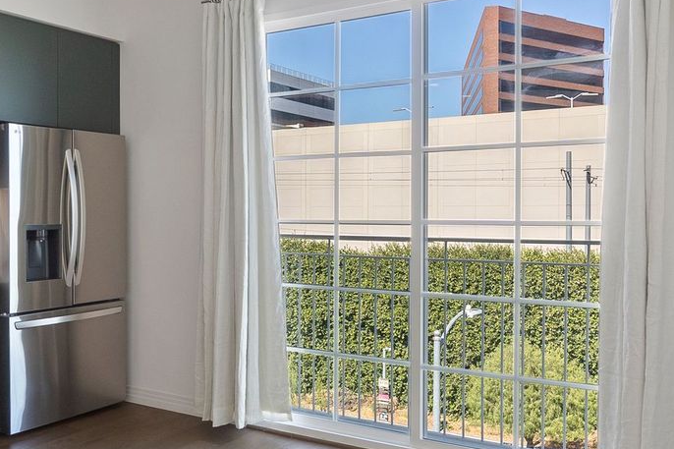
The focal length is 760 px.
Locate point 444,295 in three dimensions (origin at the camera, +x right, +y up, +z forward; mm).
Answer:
(527, -359, 3869)

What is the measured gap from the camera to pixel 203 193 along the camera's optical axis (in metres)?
4.48

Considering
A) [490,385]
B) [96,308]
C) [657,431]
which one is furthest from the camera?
[96,308]

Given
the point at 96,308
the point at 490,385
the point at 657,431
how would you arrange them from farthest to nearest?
the point at 96,308, the point at 490,385, the point at 657,431

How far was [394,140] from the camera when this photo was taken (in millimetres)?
4091

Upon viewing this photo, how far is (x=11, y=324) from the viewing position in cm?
406

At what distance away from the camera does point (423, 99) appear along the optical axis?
157 inches

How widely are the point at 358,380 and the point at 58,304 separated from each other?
1.79m

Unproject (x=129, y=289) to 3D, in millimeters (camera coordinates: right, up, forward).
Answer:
(-1366, -425, 4873)

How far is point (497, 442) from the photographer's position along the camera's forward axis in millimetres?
3857

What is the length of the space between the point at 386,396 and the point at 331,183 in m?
1.22

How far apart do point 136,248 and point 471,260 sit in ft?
7.28

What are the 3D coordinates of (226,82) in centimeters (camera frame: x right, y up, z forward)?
(-64, 80, 435)

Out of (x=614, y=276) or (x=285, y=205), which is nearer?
(x=614, y=276)

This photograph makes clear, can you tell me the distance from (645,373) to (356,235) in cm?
165

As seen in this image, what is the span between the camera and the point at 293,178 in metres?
4.44

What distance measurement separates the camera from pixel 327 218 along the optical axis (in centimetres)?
430

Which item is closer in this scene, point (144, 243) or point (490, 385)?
point (490, 385)

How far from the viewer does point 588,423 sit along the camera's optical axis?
3.58 m

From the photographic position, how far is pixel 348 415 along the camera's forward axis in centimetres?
429

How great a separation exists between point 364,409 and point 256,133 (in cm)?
165

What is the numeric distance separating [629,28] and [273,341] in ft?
7.62

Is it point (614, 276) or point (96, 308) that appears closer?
point (614, 276)
